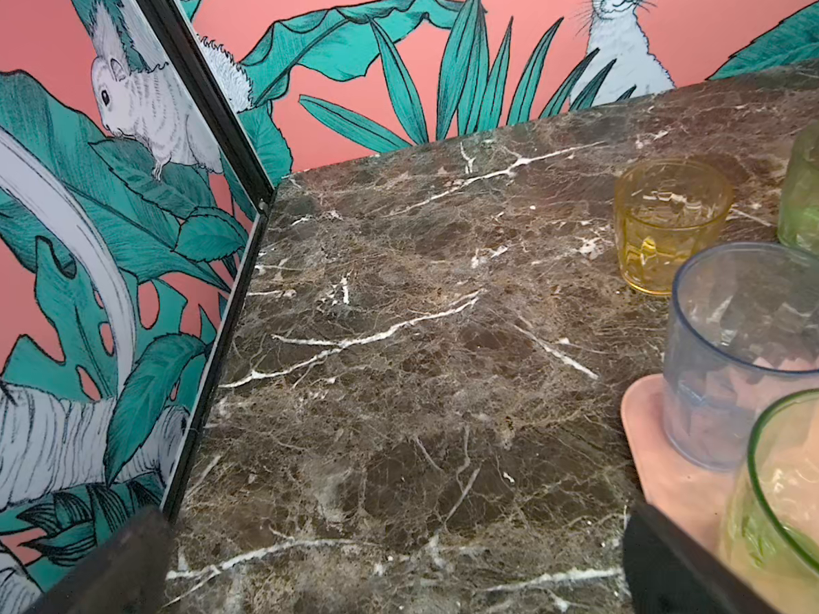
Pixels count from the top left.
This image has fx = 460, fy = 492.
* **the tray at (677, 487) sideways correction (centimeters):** 20.0 right
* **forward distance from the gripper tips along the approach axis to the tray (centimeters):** 15.7
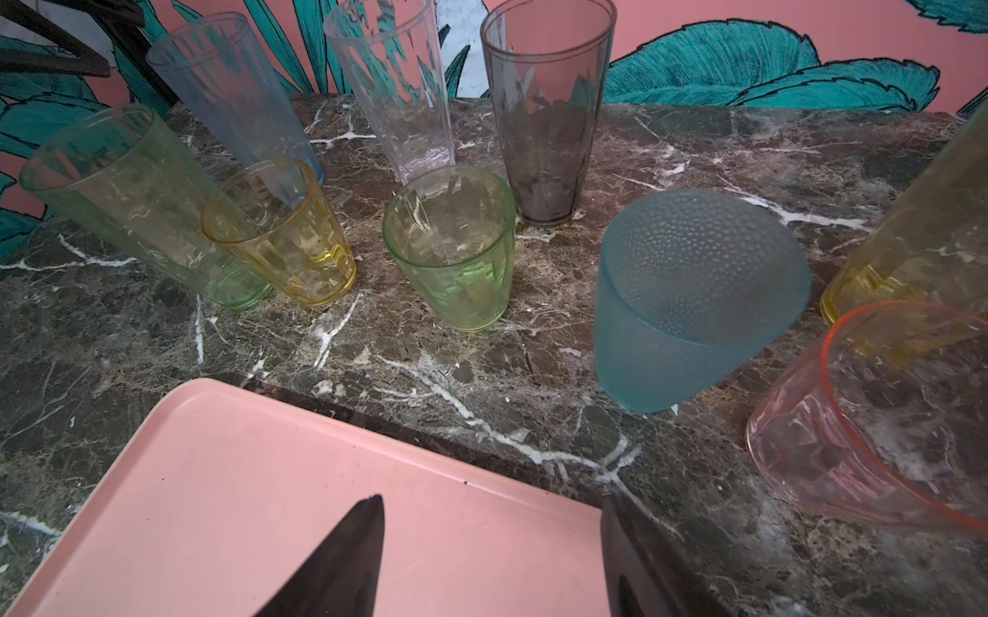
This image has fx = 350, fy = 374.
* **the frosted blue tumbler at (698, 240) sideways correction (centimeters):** 11.2 right
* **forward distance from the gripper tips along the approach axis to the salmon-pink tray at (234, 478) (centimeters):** 11.1
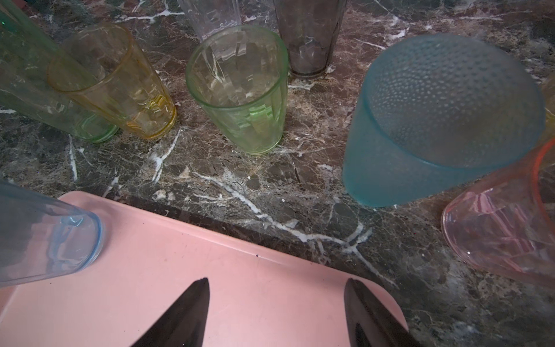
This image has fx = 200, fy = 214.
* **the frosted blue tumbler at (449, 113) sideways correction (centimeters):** 12.2 right
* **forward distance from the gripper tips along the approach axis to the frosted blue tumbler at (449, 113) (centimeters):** 7.6
